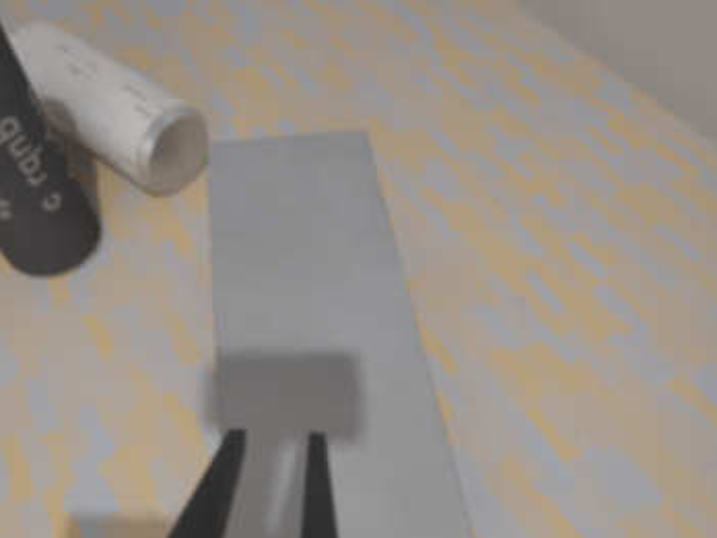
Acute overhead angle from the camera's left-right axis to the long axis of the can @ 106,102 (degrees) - 36°
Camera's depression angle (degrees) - 54°
